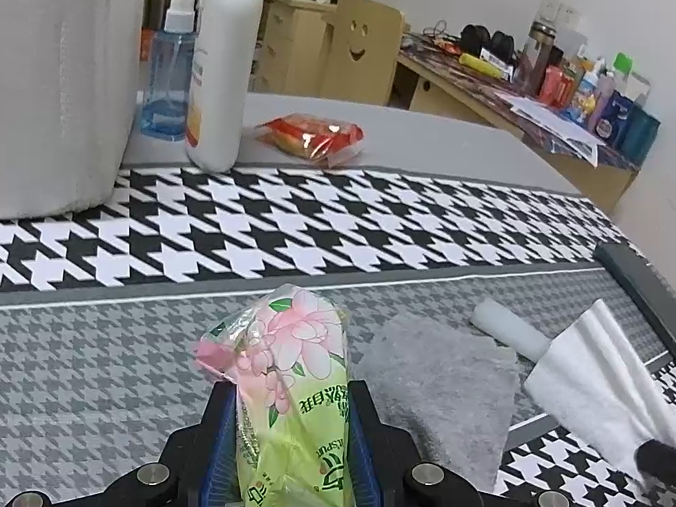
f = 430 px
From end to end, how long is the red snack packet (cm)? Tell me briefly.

Around 8.9 centimeters long.

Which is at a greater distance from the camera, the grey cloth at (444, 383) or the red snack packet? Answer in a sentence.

It would be the red snack packet.

